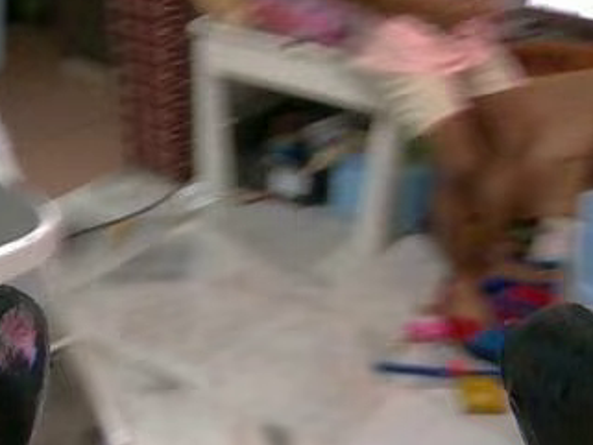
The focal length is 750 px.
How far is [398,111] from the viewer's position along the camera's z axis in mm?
1340

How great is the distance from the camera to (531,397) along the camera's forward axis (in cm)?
9.8

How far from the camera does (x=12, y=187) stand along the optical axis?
3.146ft

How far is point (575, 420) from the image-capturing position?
0.09 m
